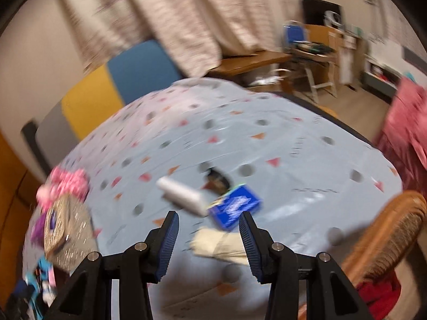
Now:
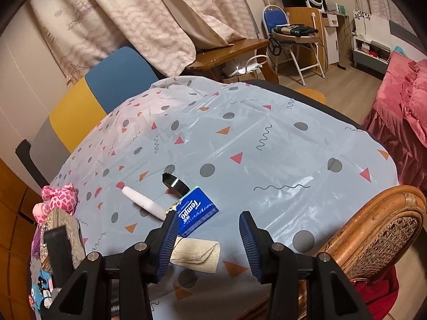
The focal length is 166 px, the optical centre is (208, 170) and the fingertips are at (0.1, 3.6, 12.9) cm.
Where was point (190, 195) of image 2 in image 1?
[237, 191]
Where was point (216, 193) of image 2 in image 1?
[260, 191]
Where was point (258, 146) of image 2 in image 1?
[291, 153]
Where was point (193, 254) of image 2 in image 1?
[238, 249]
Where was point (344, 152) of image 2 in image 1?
[362, 166]
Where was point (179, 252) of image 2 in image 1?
[229, 246]
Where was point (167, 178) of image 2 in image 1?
[213, 173]
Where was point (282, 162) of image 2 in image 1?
[313, 169]
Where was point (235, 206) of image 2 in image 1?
[278, 204]
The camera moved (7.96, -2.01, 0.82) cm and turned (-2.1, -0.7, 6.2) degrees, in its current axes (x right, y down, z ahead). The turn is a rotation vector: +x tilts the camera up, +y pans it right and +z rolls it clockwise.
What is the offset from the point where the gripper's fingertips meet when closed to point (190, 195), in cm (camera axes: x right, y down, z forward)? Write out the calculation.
Same point in image 1: (237, 191)
Lens distortion: small
With the camera's turn undone = (237, 191) rotated by (2.1, 0.7, -6.2) degrees = (241, 182)
Shift in x = 241 - 190 = 51 px
Pixels from centre = 241 - 208 = 33 px
Depth = (focal length × move right - pixels from centre × move ahead) / shift = (166 × 7.96 - 33 × 0.82) / 51 = (1321.36 - 27.06) / 51 = 1294.3 / 51 = 25.4 cm
Right of the camera = (x - centre x) × depth / focal length = (190 - 208) × 25.4 / 166 = -2.8 cm
Down from the camera = (y - centre y) × depth / focal length = (195 - 170) × 25.4 / 166 = 3.8 cm
Offset = (right, down, depth) - fingertips = (-2.8, 3.8, 25.4) - (0.1, 3.6, 12.9) = (-2.9, 0.2, 12.5) cm
Between the fingers? no
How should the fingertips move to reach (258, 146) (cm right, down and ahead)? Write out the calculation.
Same point in image 1: (291, 153)
Lens distortion: too large to triangulate
Depth ≈ 30.3 cm
Right of the camera ≈ 9.4 cm
Down from the camera ≈ -4.6 cm
Offset = (right, down, depth) - fingertips = (9.4, -4.6, 30.3) - (0.1, 3.6, 12.9) = (9.3, -8.2, 17.4) cm
Between the fingers? no
